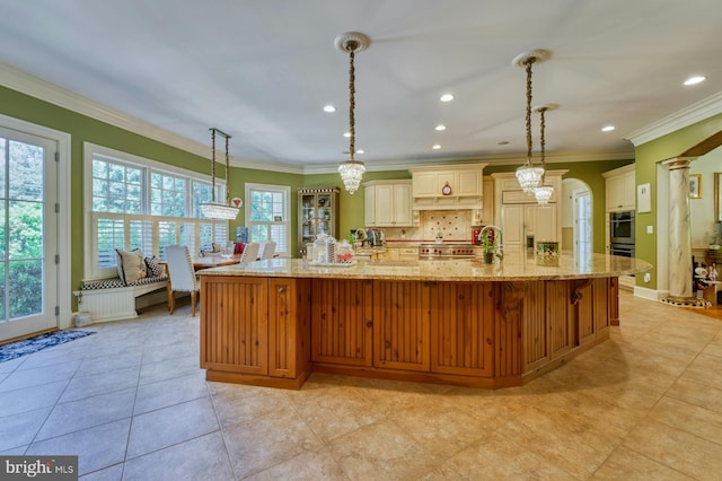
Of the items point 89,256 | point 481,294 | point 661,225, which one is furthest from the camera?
point 661,225

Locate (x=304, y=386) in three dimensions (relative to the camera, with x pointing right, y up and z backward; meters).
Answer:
(-0.43, -1.09, -2.20)

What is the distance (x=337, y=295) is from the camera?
2340mm

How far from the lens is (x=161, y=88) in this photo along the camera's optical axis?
10.6ft

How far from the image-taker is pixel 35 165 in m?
3.20

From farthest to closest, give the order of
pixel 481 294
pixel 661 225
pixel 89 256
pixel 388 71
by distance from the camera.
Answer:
pixel 661 225, pixel 89 256, pixel 388 71, pixel 481 294

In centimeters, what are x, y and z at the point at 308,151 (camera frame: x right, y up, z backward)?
(-103, 174, -579)

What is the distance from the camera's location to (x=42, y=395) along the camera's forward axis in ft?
6.70

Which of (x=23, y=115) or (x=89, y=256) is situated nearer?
(x=23, y=115)

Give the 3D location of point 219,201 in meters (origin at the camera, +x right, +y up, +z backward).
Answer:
(-2.85, 0.78, -5.92)

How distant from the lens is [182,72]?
2902 mm

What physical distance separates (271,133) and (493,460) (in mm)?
4782

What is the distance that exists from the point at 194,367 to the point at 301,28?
9.54 ft

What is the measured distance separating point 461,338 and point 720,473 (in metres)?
1.27

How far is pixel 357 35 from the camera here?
2.34m

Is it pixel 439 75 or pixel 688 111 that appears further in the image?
pixel 688 111

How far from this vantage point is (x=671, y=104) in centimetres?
374

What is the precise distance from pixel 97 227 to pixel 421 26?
440cm

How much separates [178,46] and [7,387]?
2.92m

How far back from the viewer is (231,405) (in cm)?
196

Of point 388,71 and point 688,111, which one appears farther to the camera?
point 688,111

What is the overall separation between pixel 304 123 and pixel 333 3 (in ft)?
7.66

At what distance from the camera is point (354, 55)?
264 cm
